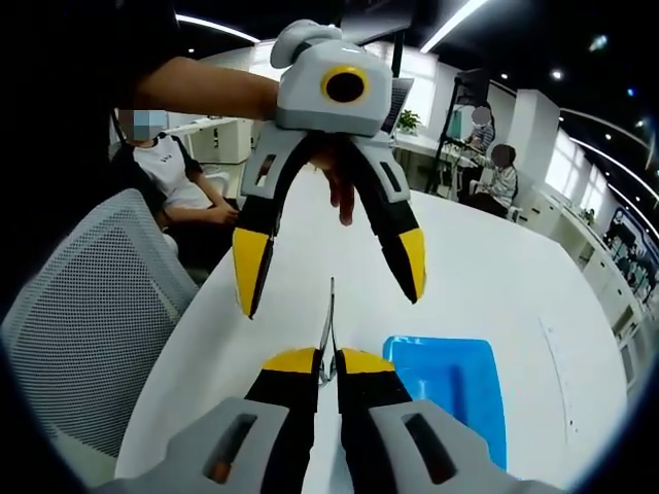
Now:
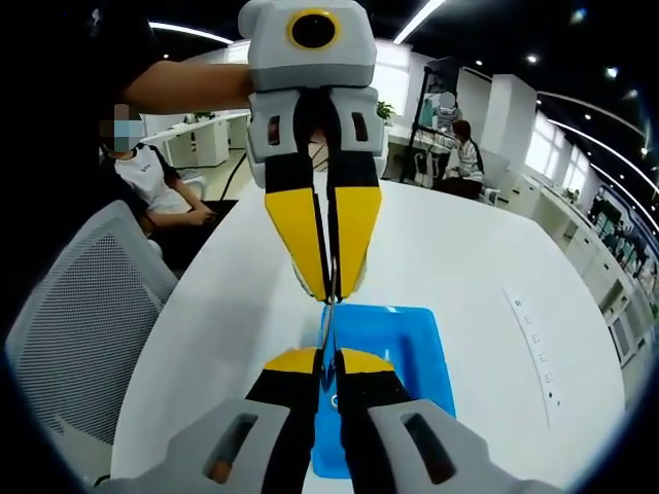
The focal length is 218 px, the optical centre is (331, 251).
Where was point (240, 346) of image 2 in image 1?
hidden
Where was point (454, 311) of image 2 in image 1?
[497, 338]
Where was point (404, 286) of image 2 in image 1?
[451, 311]
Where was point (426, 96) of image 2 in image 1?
[456, 107]
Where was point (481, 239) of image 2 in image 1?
[516, 261]
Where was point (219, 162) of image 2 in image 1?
[241, 160]
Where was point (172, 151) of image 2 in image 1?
[194, 145]
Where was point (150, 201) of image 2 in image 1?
[169, 193]
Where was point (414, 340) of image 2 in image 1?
[467, 372]
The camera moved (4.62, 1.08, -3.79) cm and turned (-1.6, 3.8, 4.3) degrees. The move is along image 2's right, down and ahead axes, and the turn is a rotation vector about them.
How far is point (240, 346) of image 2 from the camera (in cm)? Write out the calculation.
Same point in image 1: hidden, so can't triangulate
Depth ~ 21.7 cm
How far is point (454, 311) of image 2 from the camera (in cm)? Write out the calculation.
Same point in image 1: (497, 338)
Lens distortion: too large to triangulate
Depth ~ 28.6 cm
